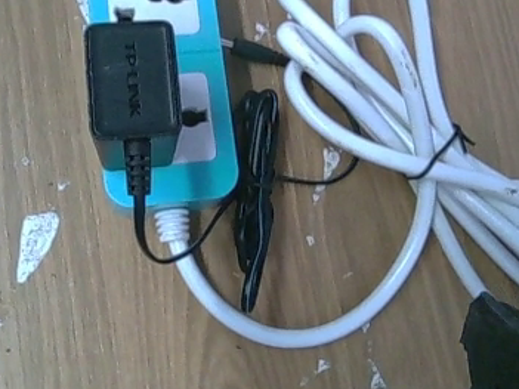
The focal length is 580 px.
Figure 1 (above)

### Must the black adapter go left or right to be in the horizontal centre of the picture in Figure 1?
right

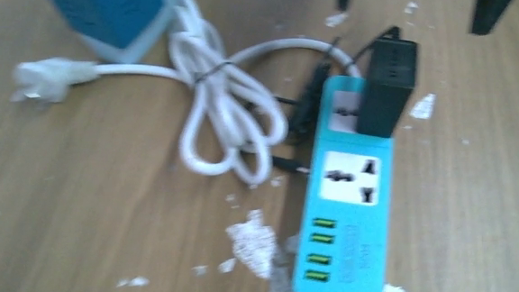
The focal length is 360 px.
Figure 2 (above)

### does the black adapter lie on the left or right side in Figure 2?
right

